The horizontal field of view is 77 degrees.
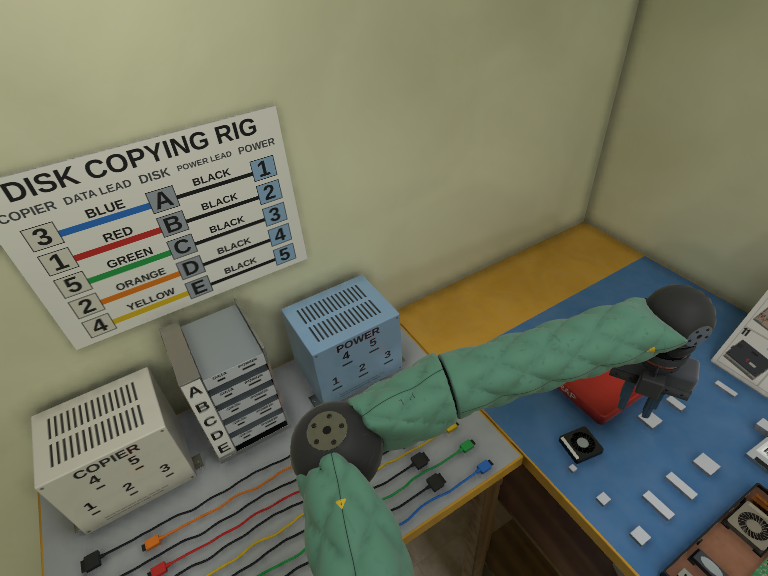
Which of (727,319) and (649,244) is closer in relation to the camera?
(727,319)

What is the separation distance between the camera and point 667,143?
1.117 meters

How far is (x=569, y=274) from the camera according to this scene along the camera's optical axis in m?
1.240

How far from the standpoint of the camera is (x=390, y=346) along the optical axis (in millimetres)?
973

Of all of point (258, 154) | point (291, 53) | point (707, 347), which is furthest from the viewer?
point (707, 347)

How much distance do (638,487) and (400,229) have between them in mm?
653

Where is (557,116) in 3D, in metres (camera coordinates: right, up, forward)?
(0.403, 0.398, 1.112)

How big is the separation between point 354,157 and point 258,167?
0.601 ft

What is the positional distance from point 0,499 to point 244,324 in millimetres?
556

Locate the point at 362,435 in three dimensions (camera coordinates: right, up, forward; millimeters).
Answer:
(-26, -176, 573)

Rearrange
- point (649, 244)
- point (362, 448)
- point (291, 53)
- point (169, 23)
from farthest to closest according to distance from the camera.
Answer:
1. point (649, 244)
2. point (291, 53)
3. point (169, 23)
4. point (362, 448)

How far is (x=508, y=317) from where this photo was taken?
113.6 cm

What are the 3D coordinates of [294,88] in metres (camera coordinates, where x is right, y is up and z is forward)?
(-0.141, 0.313, 0.752)

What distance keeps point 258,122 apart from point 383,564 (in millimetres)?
628

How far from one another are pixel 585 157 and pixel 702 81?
0.303m

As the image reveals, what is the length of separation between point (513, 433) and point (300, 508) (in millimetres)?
410

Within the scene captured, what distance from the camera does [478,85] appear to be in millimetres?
941

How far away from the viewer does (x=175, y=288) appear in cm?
82.6

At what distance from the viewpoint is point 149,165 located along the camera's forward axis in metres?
0.696

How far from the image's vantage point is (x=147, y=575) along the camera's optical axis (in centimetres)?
75.6

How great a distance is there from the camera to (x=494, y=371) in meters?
0.609

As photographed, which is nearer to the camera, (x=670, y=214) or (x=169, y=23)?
(x=169, y=23)

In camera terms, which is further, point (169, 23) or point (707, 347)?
point (707, 347)
